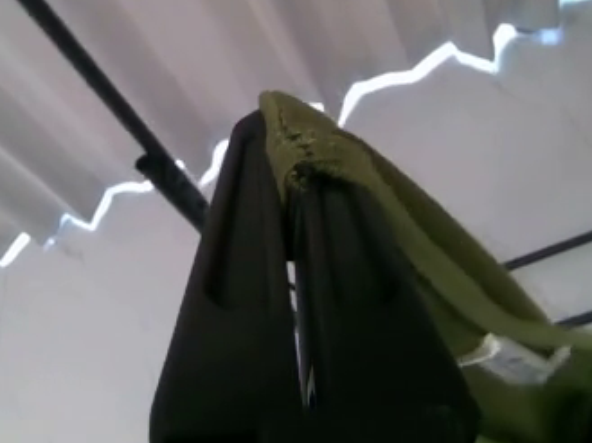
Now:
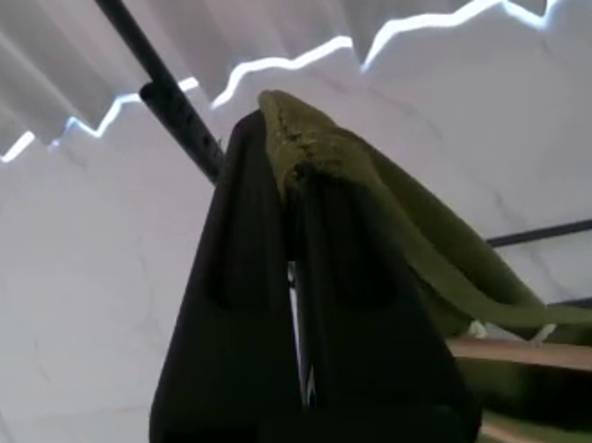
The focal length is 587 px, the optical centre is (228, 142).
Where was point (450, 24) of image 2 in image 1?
[411, 80]
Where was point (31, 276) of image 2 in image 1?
[39, 377]
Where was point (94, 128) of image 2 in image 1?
[88, 222]
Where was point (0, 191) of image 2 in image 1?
[1, 297]
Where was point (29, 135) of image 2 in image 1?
[24, 237]
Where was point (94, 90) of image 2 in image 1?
[84, 185]
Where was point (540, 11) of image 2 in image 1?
[490, 57]
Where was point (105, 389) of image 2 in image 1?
out of view
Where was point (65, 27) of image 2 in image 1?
[52, 127]
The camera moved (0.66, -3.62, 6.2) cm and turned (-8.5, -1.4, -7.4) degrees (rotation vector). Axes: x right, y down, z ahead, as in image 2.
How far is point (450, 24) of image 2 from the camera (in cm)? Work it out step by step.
In image 1: (411, 80)
Lens distortion: small
Corrected for the turn = (411, 80) rotated by (8.5, 1.4, 7.4) degrees = (444, 15)
Disparity in y = 15 − 24 = -9 px, too small to triangulate
Depth by eye ≈ 144.7 cm
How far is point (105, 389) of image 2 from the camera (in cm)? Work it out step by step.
In image 1: out of view, so can't triangulate
Depth by eye ≈ 129.1 cm
